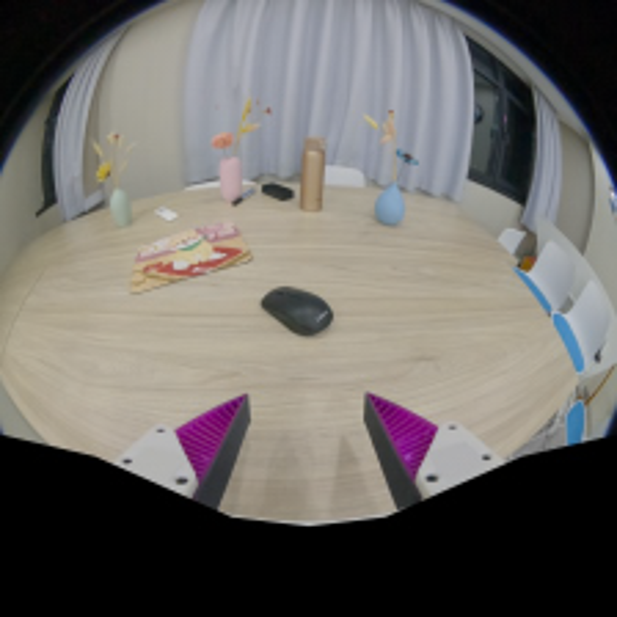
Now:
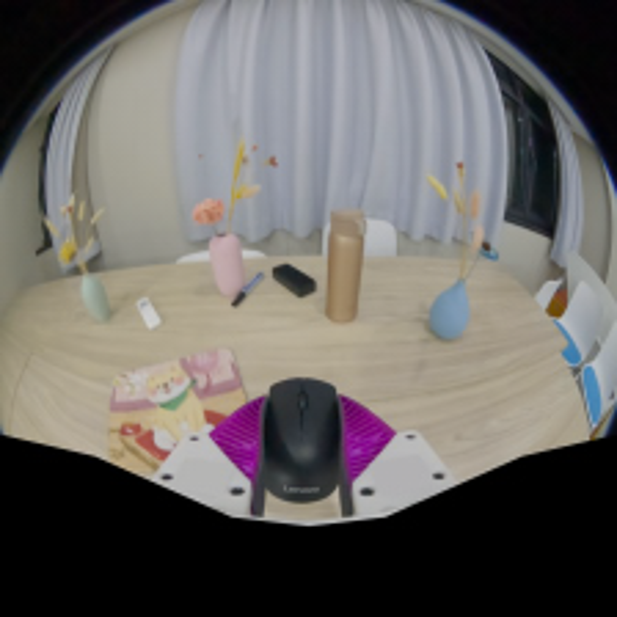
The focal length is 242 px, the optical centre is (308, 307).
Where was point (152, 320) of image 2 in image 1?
[170, 216]
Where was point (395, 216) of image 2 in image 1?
[364, 165]
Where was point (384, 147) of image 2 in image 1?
[356, 110]
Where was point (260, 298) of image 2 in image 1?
[252, 202]
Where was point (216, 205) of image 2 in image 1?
[228, 135]
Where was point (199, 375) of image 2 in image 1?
[209, 234]
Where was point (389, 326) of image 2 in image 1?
[345, 215]
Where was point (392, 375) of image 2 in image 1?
[343, 234]
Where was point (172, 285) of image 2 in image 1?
[183, 200]
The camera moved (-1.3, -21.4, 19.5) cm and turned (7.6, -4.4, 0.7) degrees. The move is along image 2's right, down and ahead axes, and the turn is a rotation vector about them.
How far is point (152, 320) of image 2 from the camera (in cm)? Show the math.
In image 1: (170, 216)
Lens distortion: too large to triangulate
Depth by eye ≈ 45.9 cm
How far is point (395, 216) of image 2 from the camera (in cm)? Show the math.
In image 1: (364, 165)
Lens distortion: too large to triangulate
Depth by eye ≈ 105.7 cm
